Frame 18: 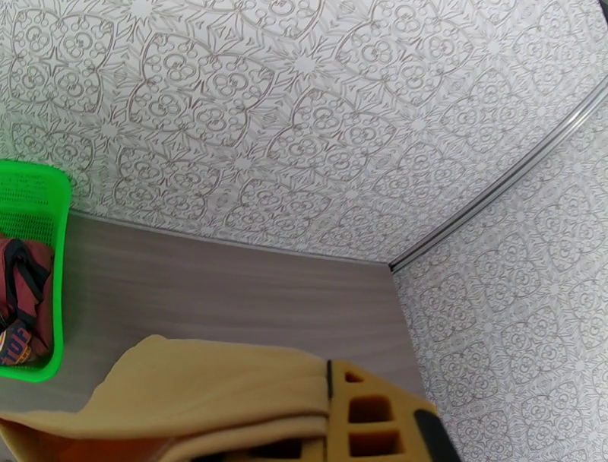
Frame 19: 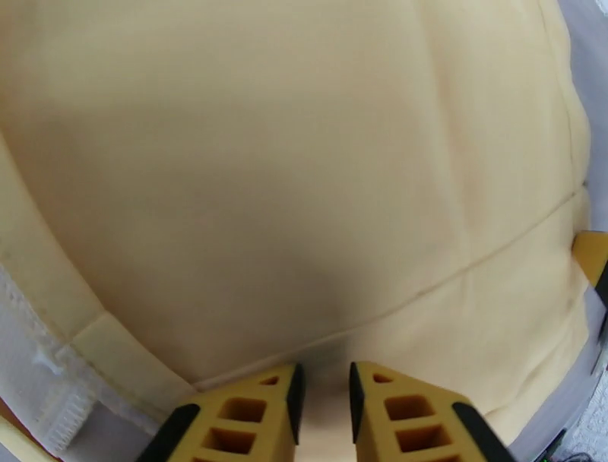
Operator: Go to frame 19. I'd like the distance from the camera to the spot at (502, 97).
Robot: Somewhere near 12 cm.
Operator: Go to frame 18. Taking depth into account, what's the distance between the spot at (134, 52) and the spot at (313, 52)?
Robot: Close to 25 cm.
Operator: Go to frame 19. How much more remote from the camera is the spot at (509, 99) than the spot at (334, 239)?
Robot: That's about 3 cm.
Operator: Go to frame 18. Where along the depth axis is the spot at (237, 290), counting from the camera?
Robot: Estimated at 65 cm.
